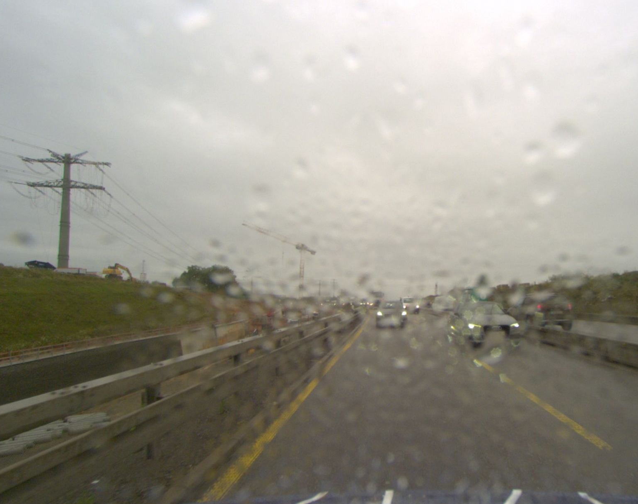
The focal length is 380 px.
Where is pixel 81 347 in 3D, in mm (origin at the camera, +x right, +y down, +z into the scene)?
(-29419, 12771, 54369)

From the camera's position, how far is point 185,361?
248 feet

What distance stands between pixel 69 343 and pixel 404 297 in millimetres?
44766

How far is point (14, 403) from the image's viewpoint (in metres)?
44.6

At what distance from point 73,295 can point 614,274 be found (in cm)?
7931

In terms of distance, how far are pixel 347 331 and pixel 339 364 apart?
8882 millimetres

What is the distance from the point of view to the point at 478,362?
8.75 metres

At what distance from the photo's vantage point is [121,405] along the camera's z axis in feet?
10.8

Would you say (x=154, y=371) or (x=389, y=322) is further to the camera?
(x=154, y=371)

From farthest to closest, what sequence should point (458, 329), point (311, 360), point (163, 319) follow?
point (163, 319), point (458, 329), point (311, 360)

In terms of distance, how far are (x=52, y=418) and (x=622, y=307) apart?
3448 centimetres

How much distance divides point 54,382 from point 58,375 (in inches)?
36.2

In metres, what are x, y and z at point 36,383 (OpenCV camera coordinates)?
(-30.49, 15.05, 47.60)

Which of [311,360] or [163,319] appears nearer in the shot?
[311,360]

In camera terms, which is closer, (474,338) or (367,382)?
(367,382)

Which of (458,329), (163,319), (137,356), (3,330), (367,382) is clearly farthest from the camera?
(163,319)

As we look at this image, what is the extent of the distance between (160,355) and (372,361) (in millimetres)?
68089

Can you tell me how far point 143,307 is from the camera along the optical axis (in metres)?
82.5

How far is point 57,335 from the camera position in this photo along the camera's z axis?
184 ft

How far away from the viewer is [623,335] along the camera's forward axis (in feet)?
40.4

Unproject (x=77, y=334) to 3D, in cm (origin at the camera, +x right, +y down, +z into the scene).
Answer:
(-3251, 1203, 5949)

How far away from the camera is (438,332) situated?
653 inches

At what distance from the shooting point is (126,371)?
61219 millimetres
